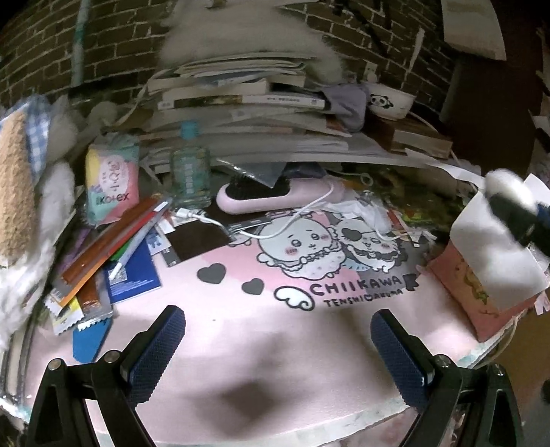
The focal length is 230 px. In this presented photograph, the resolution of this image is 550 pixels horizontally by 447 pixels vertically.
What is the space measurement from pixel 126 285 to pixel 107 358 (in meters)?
0.147

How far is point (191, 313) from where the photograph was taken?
0.585 ft

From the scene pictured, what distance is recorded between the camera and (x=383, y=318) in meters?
0.092

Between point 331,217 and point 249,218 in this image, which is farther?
point 331,217

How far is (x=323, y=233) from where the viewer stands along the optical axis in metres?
0.294

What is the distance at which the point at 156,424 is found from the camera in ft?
0.323

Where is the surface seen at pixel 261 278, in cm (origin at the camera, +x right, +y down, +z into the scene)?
(-1.3, 5.3, 22.3)

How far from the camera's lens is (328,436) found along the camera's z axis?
11.2 centimetres

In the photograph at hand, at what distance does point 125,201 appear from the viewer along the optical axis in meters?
0.229

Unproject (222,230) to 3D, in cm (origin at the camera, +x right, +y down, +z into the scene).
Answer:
(-6.1, 0.7, 26.5)

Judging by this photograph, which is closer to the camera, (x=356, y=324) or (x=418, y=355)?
(x=418, y=355)

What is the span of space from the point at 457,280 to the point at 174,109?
471 millimetres

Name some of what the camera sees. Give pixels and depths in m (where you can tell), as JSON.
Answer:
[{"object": "glass bottle", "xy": [190, 175]}, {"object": "pink hairbrush", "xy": [275, 194], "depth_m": 0.294}, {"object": "mat", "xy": [275, 312], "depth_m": 0.195}, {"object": "panda bowl", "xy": [391, 102], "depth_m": 0.330}, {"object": "white box", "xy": [491, 247]}, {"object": "white plush dog", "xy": [502, 183]}]

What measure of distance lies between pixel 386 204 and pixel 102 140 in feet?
1.603

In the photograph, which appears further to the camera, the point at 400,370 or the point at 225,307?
the point at 225,307

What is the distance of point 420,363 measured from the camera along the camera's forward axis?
0.059 m

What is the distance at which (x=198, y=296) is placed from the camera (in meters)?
0.193

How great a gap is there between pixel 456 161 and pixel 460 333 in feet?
1.117
